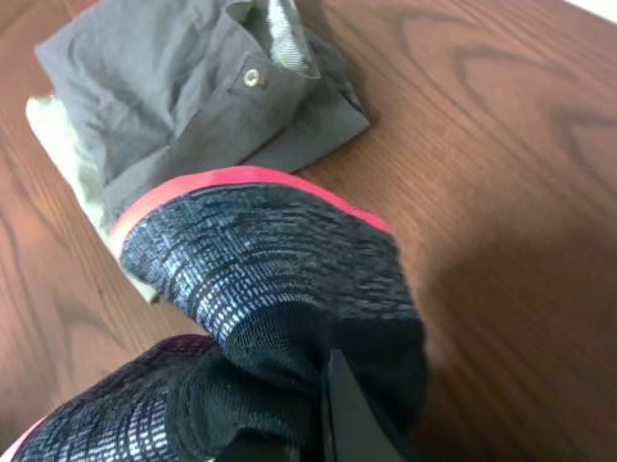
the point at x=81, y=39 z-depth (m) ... 0.430
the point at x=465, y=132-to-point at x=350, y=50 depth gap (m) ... 0.068
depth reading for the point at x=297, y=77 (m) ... 0.352
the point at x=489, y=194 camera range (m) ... 0.352
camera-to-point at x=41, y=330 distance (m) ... 0.452
